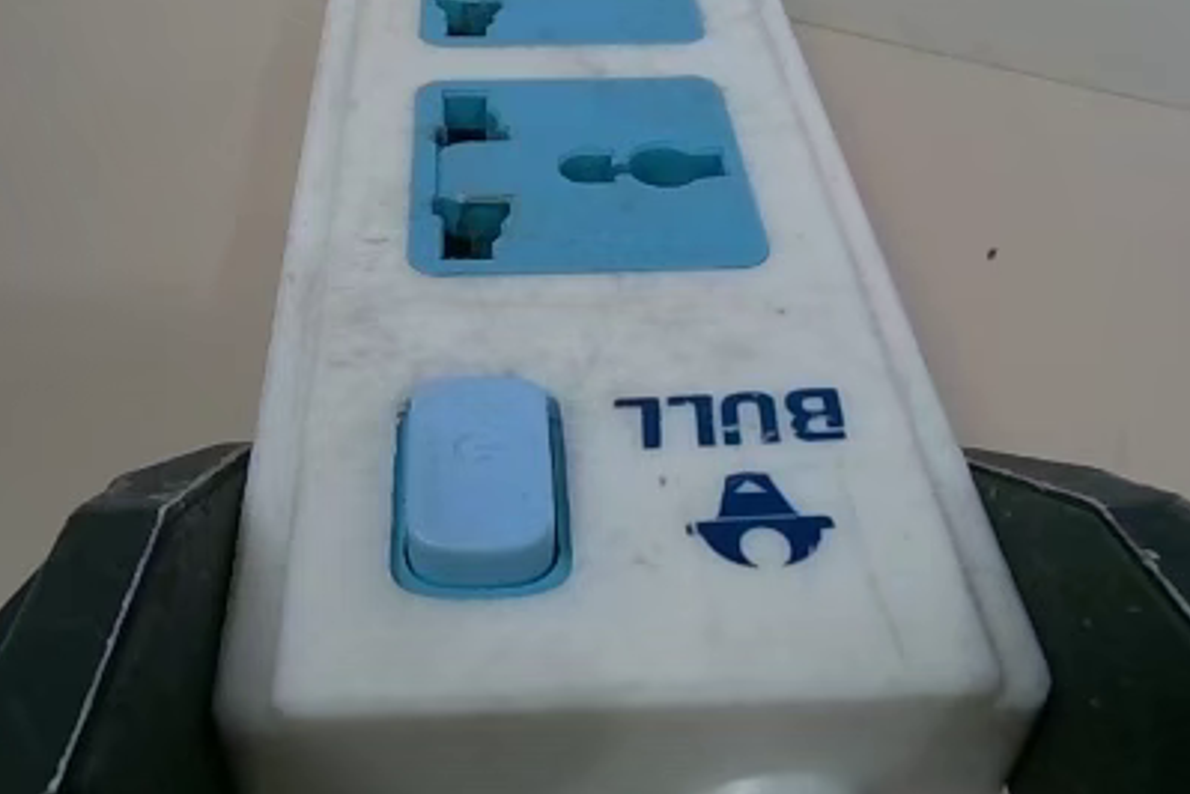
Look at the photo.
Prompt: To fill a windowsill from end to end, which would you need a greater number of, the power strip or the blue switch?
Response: The blue switch.

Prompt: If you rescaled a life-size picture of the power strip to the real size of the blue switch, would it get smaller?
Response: Yes.

